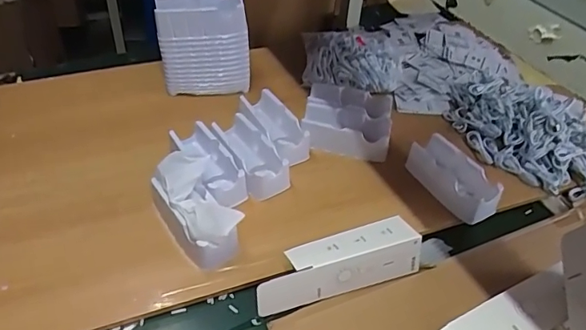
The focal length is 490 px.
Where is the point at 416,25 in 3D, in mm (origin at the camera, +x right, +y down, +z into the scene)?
(327, -369, 1301)

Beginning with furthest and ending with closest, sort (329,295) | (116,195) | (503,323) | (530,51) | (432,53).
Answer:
(432,53) > (116,195) > (329,295) > (503,323) > (530,51)

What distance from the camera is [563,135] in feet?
3.01

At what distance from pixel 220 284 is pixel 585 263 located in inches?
18.65

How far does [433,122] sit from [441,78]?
0.484ft

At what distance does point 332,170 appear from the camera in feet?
2.88

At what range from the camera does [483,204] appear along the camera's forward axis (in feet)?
2.57

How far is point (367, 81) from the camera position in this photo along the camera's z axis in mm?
1025

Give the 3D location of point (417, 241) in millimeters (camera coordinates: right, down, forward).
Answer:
(175, 107, 692)

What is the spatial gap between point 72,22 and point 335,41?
155.4cm

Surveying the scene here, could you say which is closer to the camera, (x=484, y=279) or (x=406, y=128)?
(x=484, y=279)

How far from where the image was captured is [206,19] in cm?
89.2

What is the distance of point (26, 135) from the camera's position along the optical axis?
864 millimetres

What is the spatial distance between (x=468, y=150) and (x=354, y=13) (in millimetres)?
537

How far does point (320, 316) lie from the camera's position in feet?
2.13

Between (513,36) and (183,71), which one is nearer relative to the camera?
(513,36)

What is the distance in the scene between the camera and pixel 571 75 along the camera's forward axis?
1.056 ft

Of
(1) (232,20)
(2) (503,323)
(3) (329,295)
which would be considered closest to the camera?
(2) (503,323)

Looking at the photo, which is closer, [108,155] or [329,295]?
[329,295]

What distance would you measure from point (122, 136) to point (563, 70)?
72.2cm

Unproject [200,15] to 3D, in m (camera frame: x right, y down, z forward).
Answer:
(-0.165, -0.267, 0.881)

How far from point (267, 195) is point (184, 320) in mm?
242

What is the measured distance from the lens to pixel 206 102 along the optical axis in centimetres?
100.3
